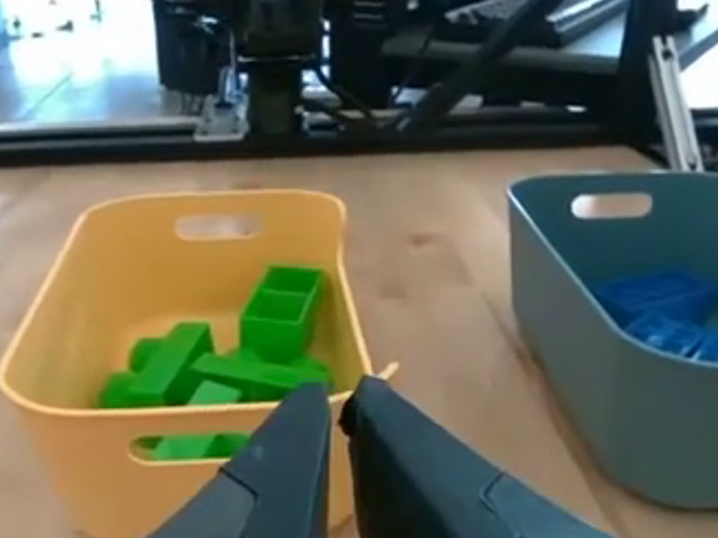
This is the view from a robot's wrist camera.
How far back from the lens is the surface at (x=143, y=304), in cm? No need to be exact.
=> 41 cm or so.
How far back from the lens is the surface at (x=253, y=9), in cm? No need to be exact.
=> 51 cm or so.
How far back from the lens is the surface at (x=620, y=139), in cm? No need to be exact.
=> 77 cm or so.
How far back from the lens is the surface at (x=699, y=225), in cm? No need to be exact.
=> 44 cm or so.
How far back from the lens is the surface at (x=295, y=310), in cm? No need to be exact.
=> 37 cm or so.
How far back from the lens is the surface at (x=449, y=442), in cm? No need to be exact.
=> 9 cm or so.
